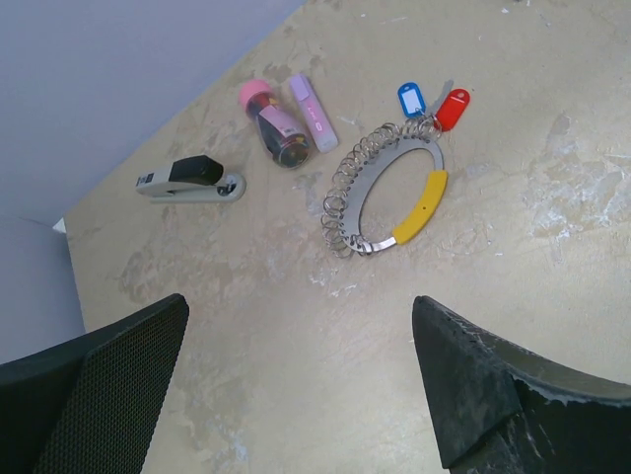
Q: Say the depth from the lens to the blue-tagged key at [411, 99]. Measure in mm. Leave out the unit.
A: 403
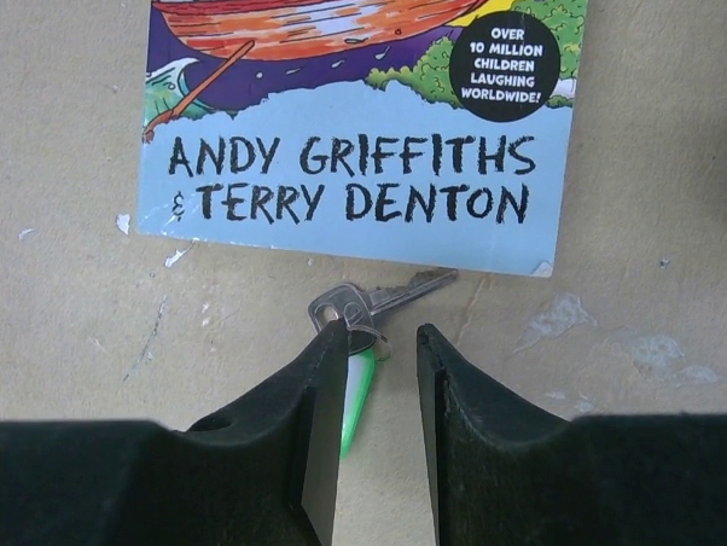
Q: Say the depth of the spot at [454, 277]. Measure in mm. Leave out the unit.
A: 164
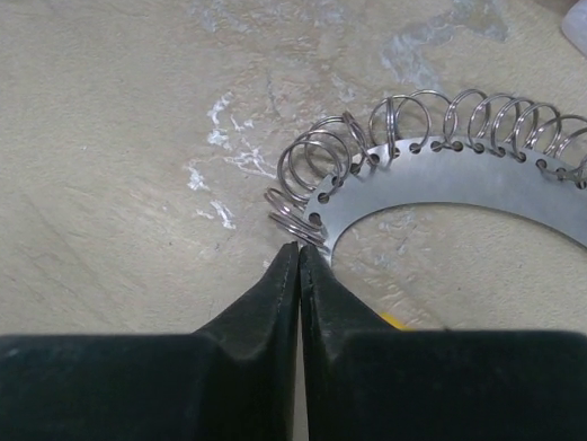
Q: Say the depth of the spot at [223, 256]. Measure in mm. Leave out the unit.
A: 161
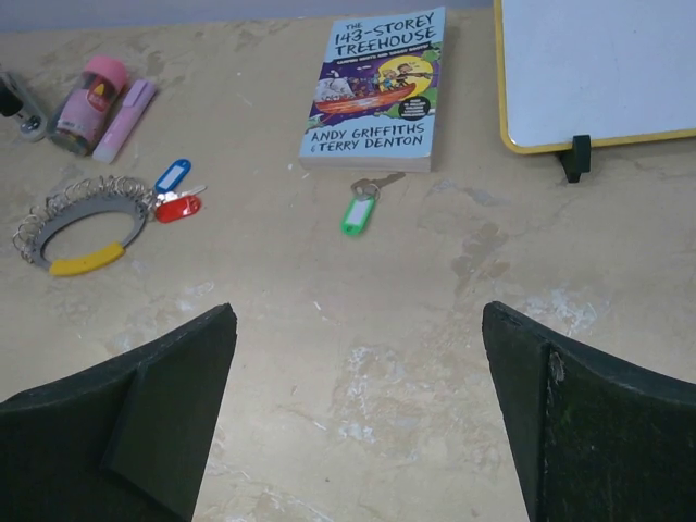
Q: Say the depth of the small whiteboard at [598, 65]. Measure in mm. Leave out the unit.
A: 352
